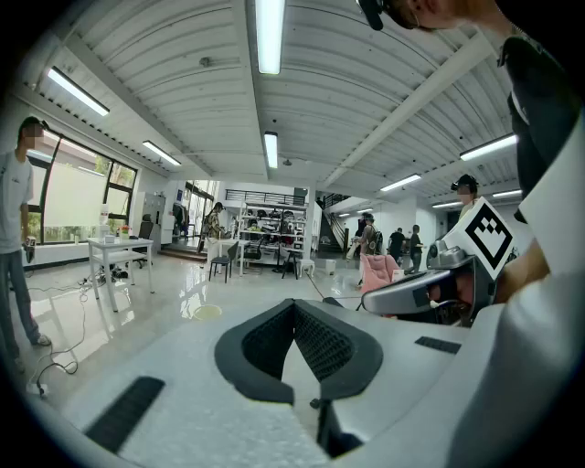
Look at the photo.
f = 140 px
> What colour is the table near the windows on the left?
White
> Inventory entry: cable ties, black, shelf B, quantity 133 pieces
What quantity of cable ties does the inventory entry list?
133 pieces
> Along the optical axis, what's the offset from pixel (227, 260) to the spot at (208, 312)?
about -1.36 meters
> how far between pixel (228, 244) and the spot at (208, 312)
about 1.88 meters
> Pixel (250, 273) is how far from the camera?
about 3.23 meters
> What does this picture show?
A fisheye view past a gripper's dark jaws into a large, bright room with several people, a white table, shelves and windows.
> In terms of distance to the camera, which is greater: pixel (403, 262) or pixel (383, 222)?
pixel (383, 222)
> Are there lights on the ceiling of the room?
Yes, several long lights are mounted on the ceiling.
